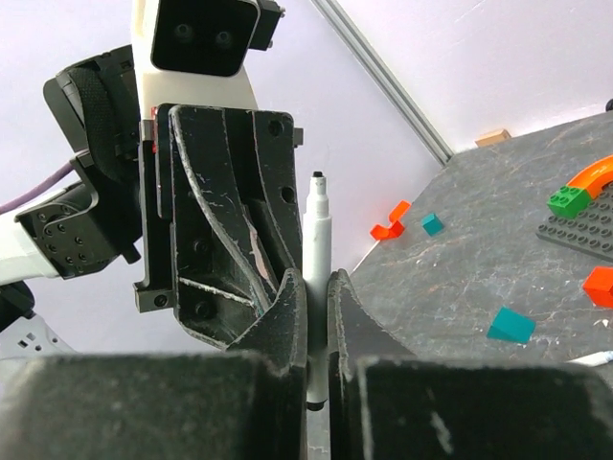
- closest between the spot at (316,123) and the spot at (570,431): the spot at (570,431)
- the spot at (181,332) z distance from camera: 79.7 cm
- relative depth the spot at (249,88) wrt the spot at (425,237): -50.0 cm
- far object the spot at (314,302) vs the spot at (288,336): the spot at (314,302)
